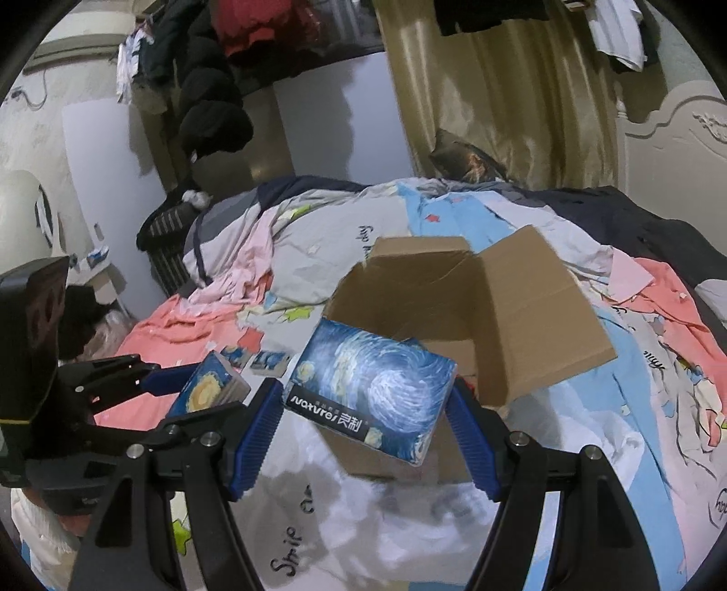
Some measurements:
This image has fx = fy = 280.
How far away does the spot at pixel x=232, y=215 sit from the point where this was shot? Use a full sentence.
Measured from the camera, the spot at pixel x=232, y=215 is 719 mm away.

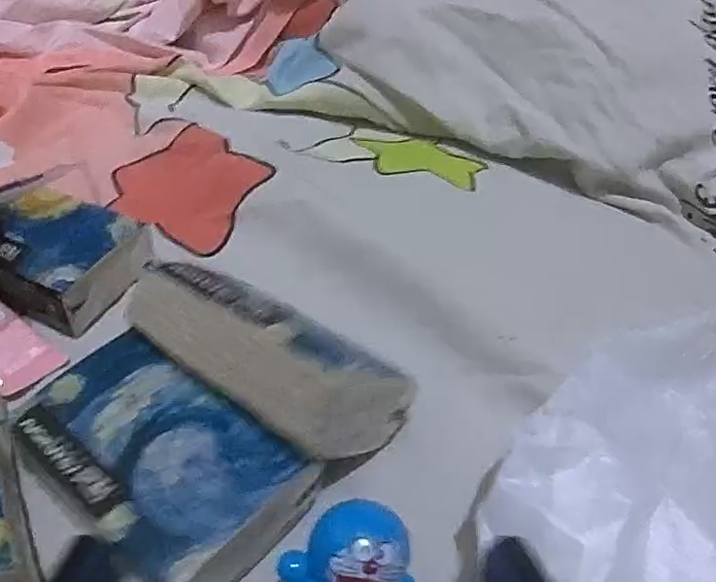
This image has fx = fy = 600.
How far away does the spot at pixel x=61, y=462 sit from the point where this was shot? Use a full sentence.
Measured from the camera, the spot at pixel x=61, y=462 is 112 mm away.

